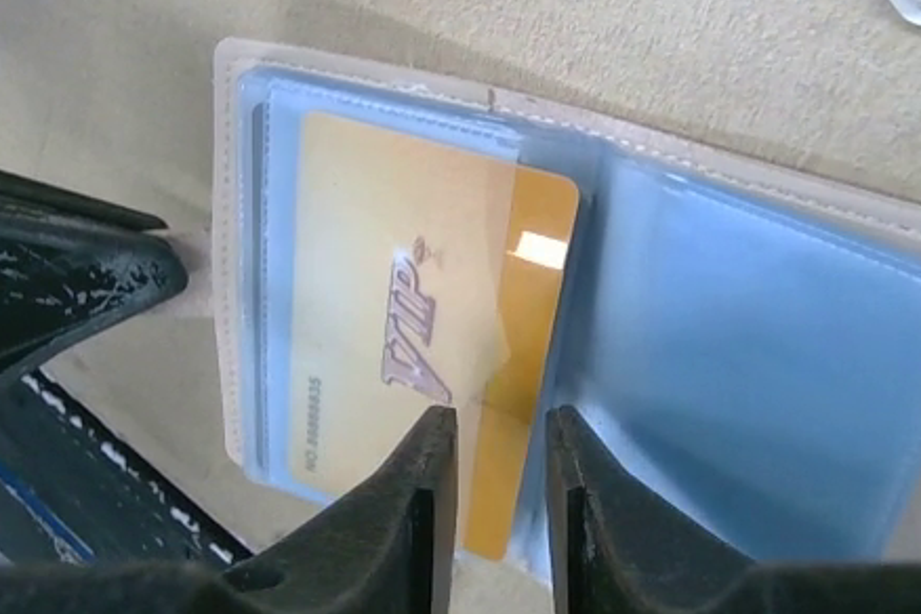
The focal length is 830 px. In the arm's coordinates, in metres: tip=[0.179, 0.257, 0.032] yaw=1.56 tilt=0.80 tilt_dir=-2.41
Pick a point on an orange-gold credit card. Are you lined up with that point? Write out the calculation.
Orange-gold credit card: pixel (432, 244)
Going straight down, the gripper lands at: (520, 411)
Gap right in the picture ≈ -0.019 m
Gap up in the picture ≈ 0.030 m
Picture right, in the arm's axes = (cos(yaw), sin(yaw)) = (cos(1.56), sin(1.56)) = (0.011, 1.000)
Picture up, in the arm's axes = (-sin(yaw), cos(yaw)) = (-1.000, 0.011)
Move = gap right · picture right + gap up · picture up = -0.019 · (0.011, 1.000) + 0.030 · (-1.000, 0.011) = (-0.030, -0.019) m
Goal = tip + move = (0.179, 0.257) + (-0.030, -0.019) = (0.149, 0.238) m
Distance to move = √((-0.030)² + (-0.019)²) = 0.036 m
Lined up (within 0.02 m)? 0.036 ≥ 0.02, so no
